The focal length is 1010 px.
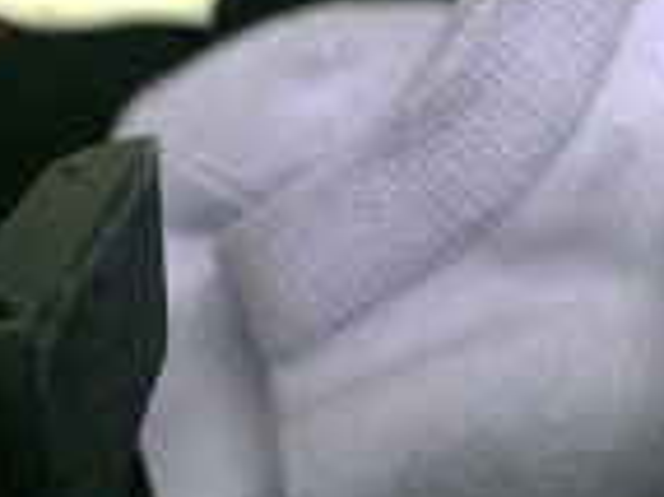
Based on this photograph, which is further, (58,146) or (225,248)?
(58,146)

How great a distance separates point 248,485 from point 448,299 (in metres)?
0.033

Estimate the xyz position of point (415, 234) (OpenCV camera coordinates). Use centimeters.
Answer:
(0.9, -0.2, 11.0)

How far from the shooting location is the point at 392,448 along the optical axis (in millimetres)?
109

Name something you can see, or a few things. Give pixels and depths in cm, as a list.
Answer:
- white ribbed-cuff ankle sock (652, 127): 10.3 cm

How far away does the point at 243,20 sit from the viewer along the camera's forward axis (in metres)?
0.137

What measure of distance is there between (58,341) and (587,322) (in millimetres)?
59

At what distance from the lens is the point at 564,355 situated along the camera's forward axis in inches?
4.24

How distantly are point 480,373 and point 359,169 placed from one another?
0.083 ft

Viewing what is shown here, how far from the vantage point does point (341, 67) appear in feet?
0.404

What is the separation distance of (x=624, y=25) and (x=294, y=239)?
0.043 meters

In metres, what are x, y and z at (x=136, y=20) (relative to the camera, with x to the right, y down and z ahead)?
(-0.028, -0.033, 0.142)

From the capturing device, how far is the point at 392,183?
110 mm

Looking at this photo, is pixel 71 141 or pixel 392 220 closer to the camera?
pixel 392 220

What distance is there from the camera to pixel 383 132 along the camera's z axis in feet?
0.363

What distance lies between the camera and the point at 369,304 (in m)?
0.113

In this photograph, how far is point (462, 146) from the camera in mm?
108
